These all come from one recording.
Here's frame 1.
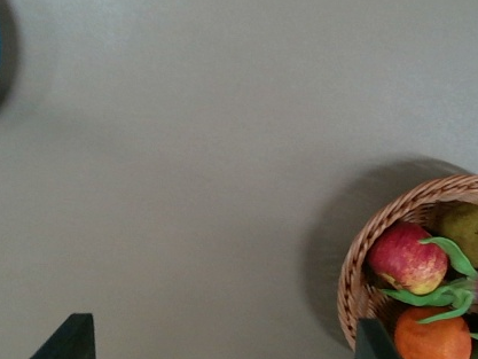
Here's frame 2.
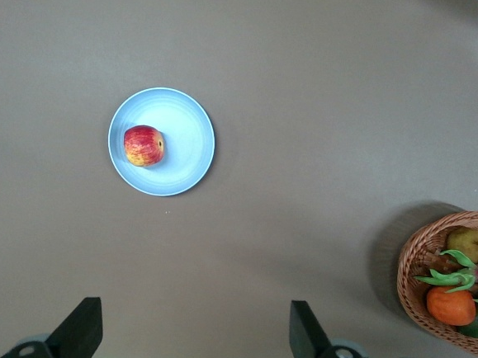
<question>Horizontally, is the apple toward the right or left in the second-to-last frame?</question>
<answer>Right.</answer>
